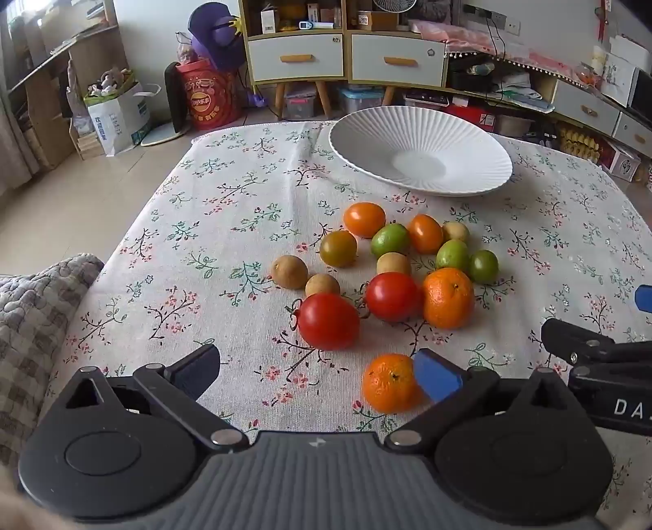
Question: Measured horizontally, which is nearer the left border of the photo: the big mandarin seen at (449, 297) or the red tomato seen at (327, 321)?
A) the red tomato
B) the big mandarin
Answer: A

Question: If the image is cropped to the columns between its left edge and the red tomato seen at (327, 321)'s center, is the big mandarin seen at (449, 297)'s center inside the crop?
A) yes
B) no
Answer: B

